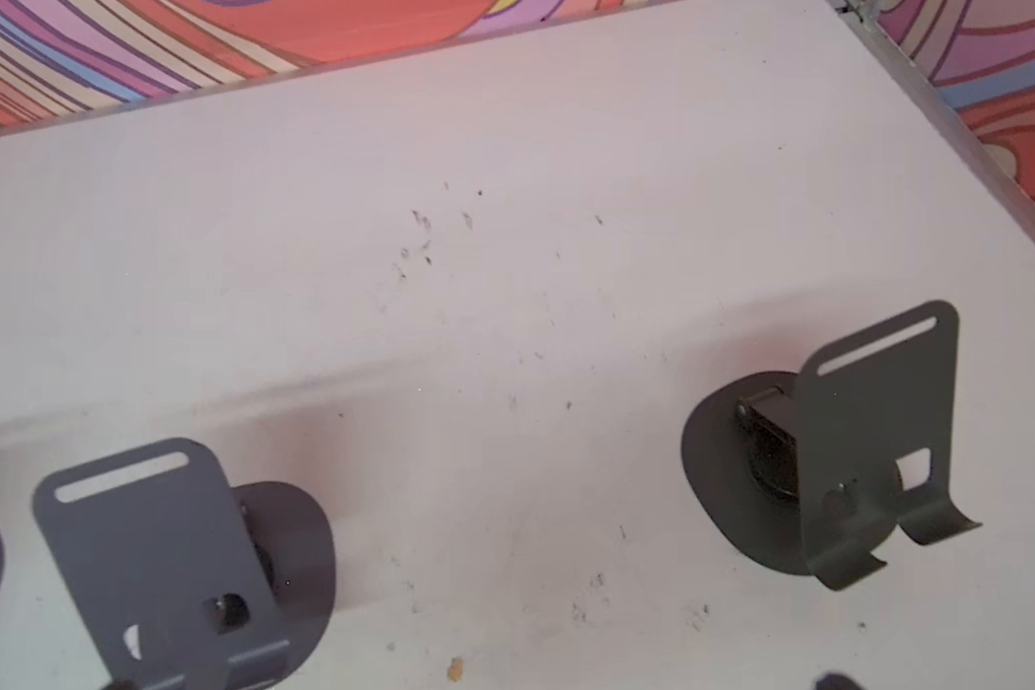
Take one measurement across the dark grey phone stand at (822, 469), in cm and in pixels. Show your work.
Actual size ≈ 9.5 cm
Opposite edges: (710, 516), (951, 417)
Size in pixels = √((951 − 710)² + (516 − 417)²) = 261 px
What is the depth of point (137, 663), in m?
0.229
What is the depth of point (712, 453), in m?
0.297
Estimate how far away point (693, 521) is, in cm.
28.2
